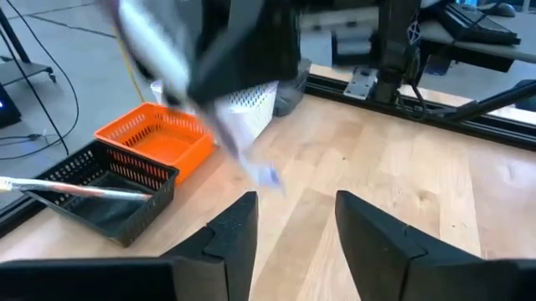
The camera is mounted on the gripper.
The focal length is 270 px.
the black bin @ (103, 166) from gripper fingertips (centimetres) ... 39.7
